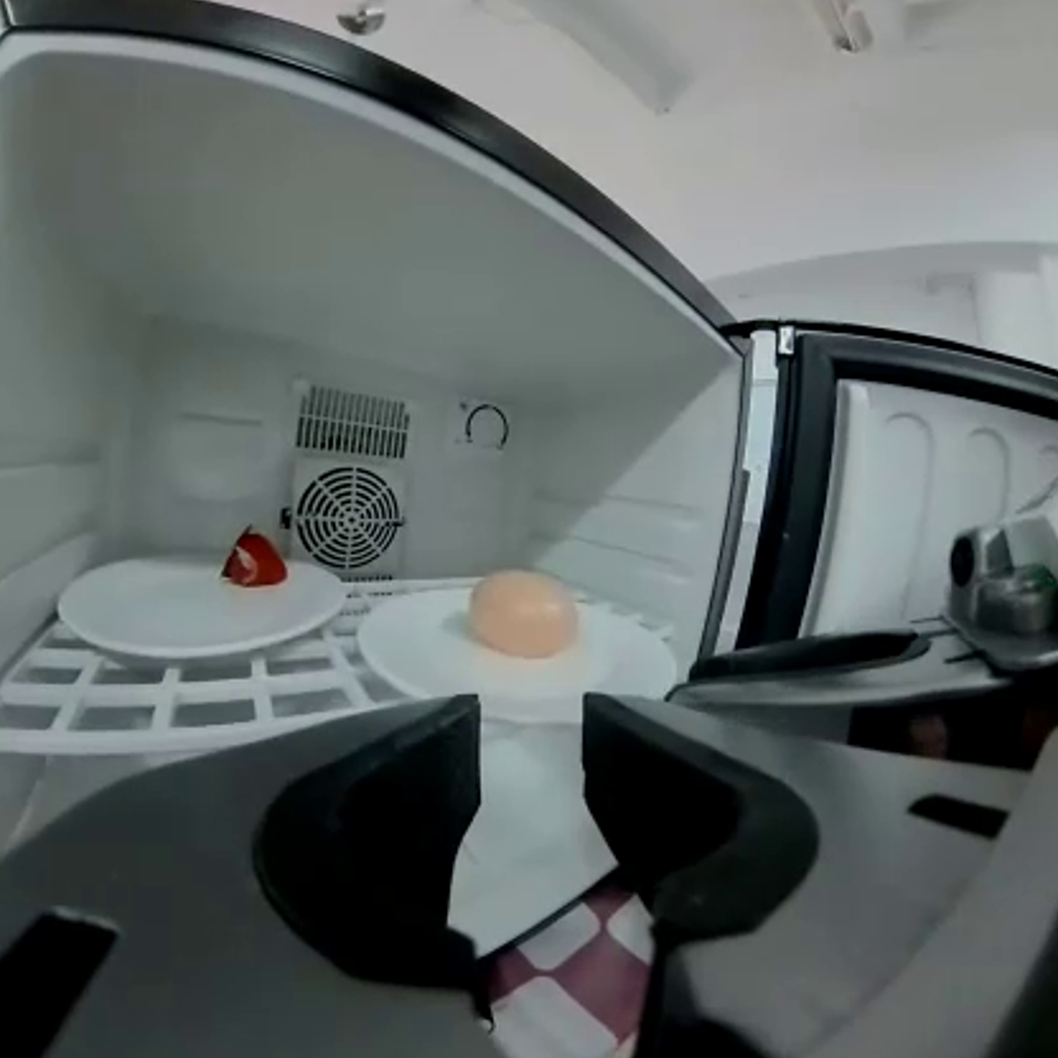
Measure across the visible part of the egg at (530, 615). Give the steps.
Actual size ~ 5.1 cm
Endpoints: (469, 615), (576, 615)
Size in the image = 576 - 469 = 107 px
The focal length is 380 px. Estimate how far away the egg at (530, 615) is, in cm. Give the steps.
Depth = focal length * actual size / size in the image = 380 * 5.1 / 107 = 18.1 cm
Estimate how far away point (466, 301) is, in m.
0.188
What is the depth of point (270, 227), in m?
0.116
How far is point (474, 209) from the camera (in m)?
0.118
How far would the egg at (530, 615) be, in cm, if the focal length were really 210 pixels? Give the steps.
Depth = focal length * actual size / size in the image = 210 * 5.1 / 107 = 10.0 cm
